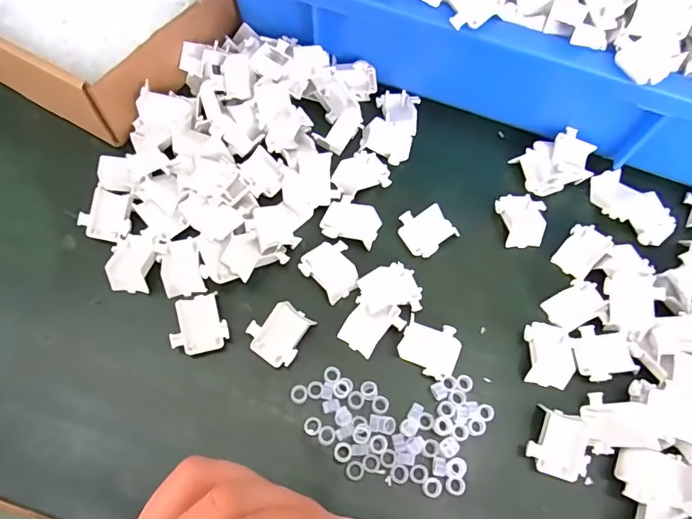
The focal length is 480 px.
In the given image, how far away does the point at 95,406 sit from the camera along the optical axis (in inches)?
9.71

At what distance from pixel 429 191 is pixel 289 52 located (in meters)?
0.13

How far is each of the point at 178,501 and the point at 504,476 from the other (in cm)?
15.7

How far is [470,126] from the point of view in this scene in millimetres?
334

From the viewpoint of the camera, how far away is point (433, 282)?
28.3 cm

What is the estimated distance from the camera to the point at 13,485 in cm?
22.6

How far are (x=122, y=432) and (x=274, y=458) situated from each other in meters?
0.08

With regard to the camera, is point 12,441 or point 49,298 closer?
point 12,441

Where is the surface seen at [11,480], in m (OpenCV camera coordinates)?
(-0.158, 0.105, 0.227)

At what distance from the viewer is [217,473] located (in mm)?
179

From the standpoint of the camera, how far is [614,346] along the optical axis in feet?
0.86

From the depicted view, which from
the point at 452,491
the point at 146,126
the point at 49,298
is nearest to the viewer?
the point at 452,491

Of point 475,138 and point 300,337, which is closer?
point 300,337

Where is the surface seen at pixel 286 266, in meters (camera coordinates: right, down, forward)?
(-0.035, 0.004, 0.281)

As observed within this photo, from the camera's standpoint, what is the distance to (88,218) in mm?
282

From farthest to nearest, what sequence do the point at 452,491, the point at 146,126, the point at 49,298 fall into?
the point at 146,126
the point at 49,298
the point at 452,491

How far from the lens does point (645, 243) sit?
0.29 meters

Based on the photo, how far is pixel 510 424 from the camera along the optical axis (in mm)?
251

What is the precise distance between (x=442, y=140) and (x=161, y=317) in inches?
8.28

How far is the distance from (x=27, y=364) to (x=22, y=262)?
6.0 centimetres

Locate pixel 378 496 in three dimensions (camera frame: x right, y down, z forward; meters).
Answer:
(0.016, 0.115, 0.234)

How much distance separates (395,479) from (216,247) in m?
0.16
